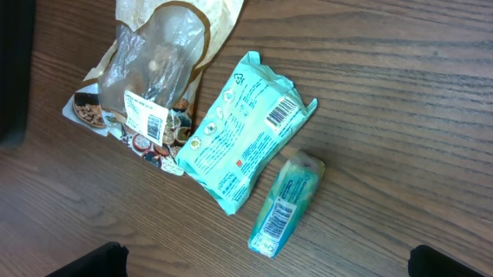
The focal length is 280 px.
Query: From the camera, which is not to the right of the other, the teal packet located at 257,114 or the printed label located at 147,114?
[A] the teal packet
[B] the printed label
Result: B
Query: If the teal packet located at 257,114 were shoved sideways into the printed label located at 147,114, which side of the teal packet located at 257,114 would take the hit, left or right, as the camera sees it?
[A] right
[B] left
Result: B
